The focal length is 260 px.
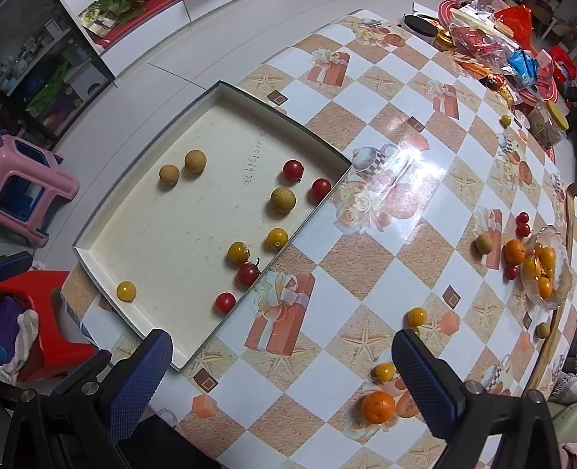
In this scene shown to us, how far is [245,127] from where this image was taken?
31.7 centimetres

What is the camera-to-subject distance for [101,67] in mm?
889

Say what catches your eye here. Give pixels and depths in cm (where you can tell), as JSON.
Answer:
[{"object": "checkered worktop", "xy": [377, 290], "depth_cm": 27.8}, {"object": "glass bowl", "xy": [561, 260]}]

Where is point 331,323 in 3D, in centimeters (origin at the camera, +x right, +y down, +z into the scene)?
(4.7, 9.6, 26.9)

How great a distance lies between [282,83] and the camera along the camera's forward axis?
0.342 metres

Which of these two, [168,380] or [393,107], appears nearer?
[168,380]

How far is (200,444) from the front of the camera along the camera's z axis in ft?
0.744

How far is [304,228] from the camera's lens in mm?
294

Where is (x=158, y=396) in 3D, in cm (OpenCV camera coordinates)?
(-15.6, 19.1, 24.2)

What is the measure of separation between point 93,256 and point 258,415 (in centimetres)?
29.0

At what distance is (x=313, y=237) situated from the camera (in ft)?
0.958

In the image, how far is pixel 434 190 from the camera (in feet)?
1.008

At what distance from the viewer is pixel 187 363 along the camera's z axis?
0.781ft

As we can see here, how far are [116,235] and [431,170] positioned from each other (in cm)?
42.5

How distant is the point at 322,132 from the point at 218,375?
0.323 m

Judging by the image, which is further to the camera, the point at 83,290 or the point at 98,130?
the point at 98,130

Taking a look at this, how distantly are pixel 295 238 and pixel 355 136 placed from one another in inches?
6.39

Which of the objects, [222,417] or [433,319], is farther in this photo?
[433,319]
